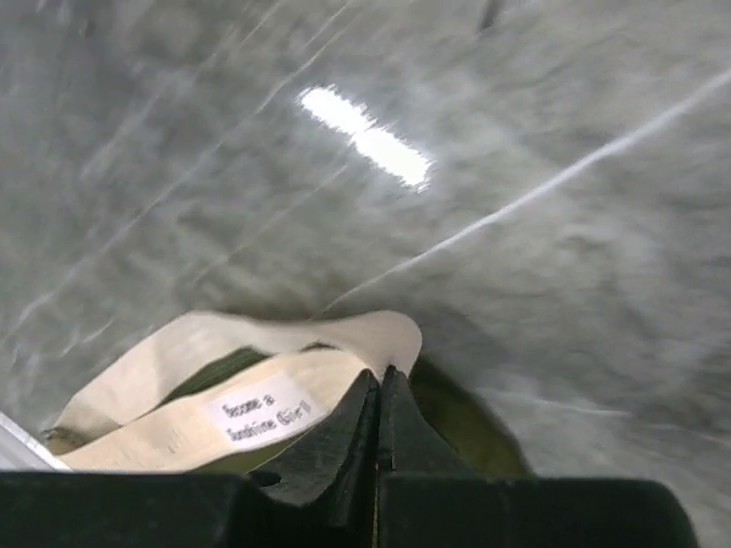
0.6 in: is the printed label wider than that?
Yep
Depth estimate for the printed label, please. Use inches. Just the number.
8.8
